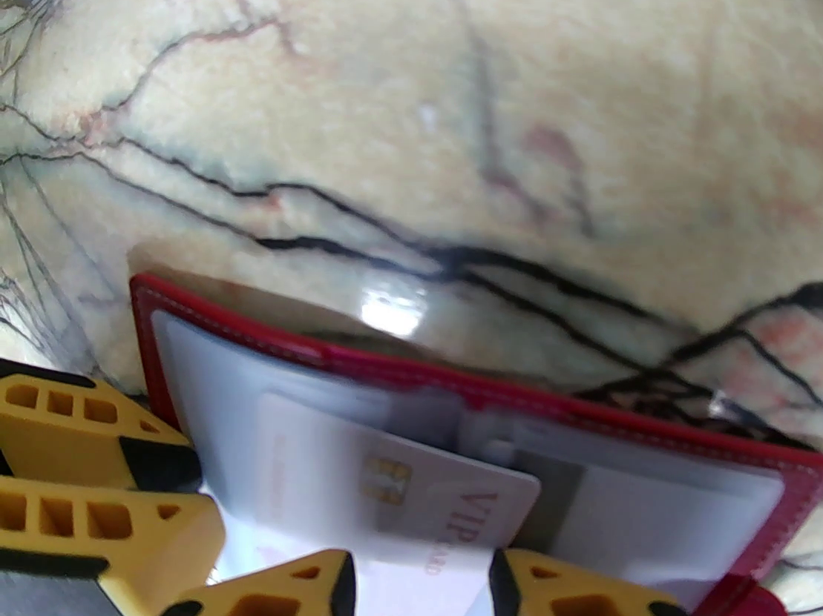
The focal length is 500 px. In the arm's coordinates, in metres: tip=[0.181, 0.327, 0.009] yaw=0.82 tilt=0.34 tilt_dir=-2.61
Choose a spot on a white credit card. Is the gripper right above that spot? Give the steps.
White credit card: at (452, 494)
Spot straight below the gripper: (440, 532)
Error right in the image ≈ 0.002 m
Error up in the image ≈ 0.011 m
Image right, in the arm's axes = (cos(yaw), sin(yaw)) = (cos(0.82), sin(0.82)) = (0.682, 0.731)
Image up, in the arm's axes = (-sin(yaw), cos(yaw)) = (-0.731, 0.682)
Move = error right · image right + error up · image up = 0.002 · (0.682, 0.731) + 0.011 · (-0.731, 0.682) = (-0.007, 0.009) m
New position = tip + move = (0.181, 0.327) + (-0.007, 0.009) = (0.174, 0.336) m
Length of the move = √((-0.007)² + 0.009²) = 0.011 m
Lined up (within 0.02 m)? 0.011 < 0.02, so yes
